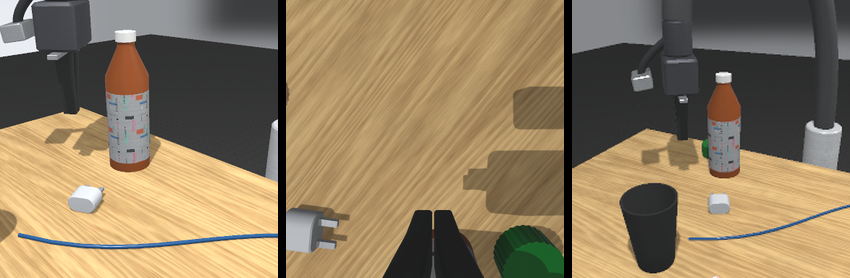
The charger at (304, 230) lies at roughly 18.7 cm from the camera.
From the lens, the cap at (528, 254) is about 18.1 cm away.
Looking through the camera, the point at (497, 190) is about 20.3 cm away.
